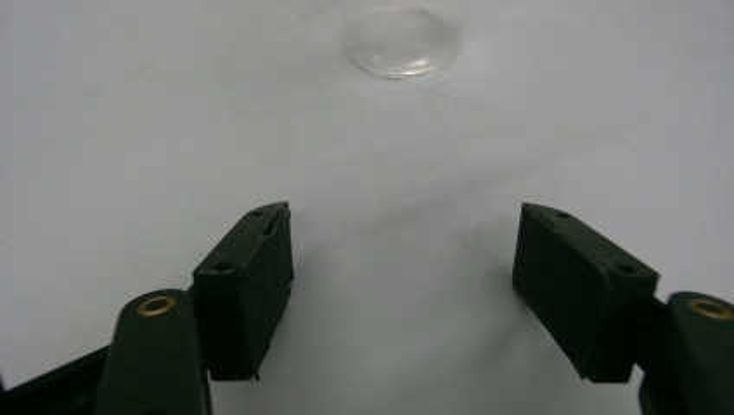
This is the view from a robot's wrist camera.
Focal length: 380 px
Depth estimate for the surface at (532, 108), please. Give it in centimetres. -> I'd estimate 14.3 cm.
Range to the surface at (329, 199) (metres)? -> About 0.124 m.
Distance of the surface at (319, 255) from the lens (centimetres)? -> 11.4 cm from the camera.
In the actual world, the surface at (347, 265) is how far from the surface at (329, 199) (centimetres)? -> About 2.4 cm, straight-line.
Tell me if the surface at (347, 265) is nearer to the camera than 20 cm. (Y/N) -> Y
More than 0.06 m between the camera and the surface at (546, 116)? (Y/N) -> Y
